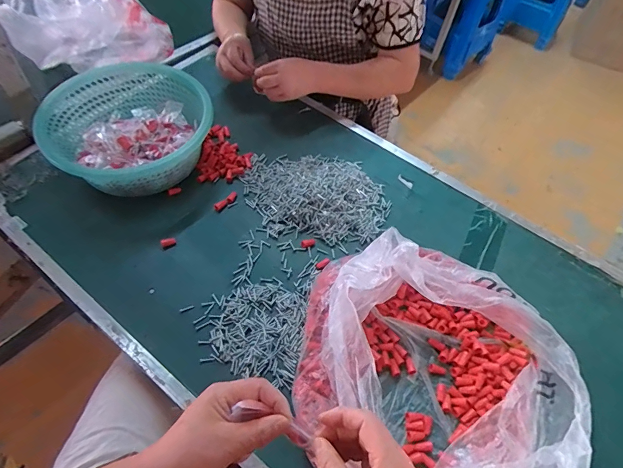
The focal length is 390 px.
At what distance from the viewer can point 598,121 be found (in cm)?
217.5

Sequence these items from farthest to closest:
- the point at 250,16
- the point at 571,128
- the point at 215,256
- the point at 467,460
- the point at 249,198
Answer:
the point at 571,128
the point at 250,16
the point at 249,198
the point at 215,256
the point at 467,460

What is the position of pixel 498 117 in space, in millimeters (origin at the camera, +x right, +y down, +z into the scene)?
(1041, -645, 2177)

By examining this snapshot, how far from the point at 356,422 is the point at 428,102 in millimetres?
2122

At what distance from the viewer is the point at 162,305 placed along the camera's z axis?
22.91 inches

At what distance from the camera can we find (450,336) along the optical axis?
1.891 feet

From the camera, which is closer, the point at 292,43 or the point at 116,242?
the point at 116,242

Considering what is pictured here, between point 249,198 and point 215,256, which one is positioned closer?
point 215,256

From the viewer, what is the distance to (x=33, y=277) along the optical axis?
1.180m

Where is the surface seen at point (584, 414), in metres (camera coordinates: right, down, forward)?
(0.320, 0.211, 0.458)

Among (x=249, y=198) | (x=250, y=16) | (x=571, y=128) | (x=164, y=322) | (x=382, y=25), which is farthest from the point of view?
(x=571, y=128)

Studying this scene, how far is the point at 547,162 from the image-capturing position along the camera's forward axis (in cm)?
200.1

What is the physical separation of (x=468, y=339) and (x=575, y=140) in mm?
2044

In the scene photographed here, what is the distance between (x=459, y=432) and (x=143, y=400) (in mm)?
418

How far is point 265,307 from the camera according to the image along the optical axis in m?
0.586

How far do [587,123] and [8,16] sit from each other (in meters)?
2.547

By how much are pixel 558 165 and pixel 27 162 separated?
86.22 inches

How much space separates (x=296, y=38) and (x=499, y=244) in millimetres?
607

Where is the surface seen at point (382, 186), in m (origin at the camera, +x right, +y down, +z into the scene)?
(0.136, -0.090, 0.744)

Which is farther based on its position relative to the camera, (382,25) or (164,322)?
(382,25)

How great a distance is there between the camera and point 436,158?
188.0 centimetres

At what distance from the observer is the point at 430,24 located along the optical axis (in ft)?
7.147

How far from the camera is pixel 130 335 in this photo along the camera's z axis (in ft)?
1.808
